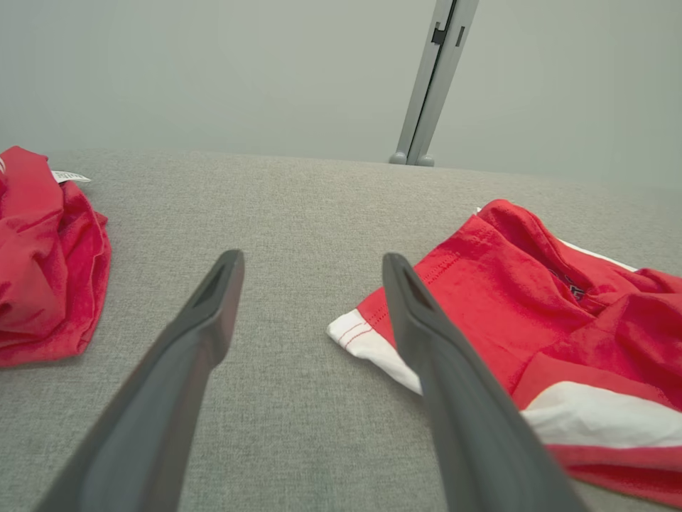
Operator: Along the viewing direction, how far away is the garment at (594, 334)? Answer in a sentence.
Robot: Along the camera's viewing axis, the garment at (594, 334) is 8.8 inches out.
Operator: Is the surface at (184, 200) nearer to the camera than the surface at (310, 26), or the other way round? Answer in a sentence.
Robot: Between the surface at (310, 26) and the surface at (184, 200), the one closer to the camera is the surface at (184, 200).
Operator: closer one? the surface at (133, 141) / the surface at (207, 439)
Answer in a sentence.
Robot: Of the two, the surface at (133, 141) and the surface at (207, 439), the one nearest the camera is the surface at (207, 439).
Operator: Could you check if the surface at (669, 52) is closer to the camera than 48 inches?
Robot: Yep
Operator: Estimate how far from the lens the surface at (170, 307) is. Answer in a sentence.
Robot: The distance from the camera to the surface at (170, 307) is 8.2 inches.
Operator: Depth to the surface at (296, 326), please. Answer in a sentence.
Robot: The depth of the surface at (296, 326) is 8.5 inches.
